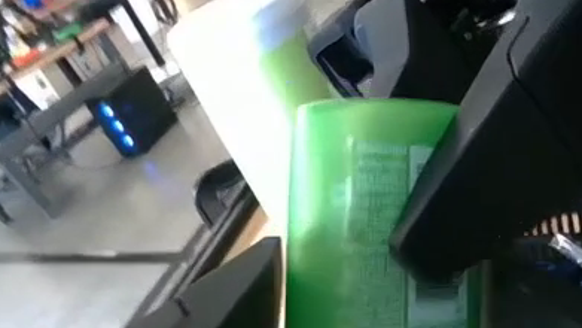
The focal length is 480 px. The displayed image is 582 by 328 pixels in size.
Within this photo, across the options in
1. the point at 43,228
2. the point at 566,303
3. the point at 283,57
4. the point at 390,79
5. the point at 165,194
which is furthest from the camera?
the point at 43,228

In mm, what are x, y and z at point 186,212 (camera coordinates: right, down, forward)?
(-531, 253, 2544)

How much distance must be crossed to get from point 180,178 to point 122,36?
66.49 inches

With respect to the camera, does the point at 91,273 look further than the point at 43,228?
No

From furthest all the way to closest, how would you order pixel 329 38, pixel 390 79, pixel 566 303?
pixel 329 38 > pixel 390 79 > pixel 566 303

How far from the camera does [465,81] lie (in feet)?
0.441

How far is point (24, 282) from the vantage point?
2660 millimetres

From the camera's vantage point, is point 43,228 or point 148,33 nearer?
point 43,228

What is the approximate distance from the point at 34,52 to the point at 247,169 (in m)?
3.671

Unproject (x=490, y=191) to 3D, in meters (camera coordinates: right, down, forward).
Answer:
(0.035, 0.005, 0.082)

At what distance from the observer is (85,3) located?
3746 millimetres

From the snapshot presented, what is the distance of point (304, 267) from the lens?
0.305 ft

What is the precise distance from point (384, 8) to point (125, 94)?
11.690ft

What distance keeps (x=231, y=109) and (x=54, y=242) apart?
296.6 cm

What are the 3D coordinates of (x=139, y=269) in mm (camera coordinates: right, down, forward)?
(-695, 487, 2276)

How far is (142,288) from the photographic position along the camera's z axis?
213.0 cm

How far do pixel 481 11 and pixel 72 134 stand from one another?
4.119 m

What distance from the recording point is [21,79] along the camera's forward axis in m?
3.311

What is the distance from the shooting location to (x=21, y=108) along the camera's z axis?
3.477m

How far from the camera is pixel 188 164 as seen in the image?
3077mm

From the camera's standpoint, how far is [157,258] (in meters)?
2.281

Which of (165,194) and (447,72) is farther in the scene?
(165,194)

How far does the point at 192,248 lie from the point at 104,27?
7.548ft
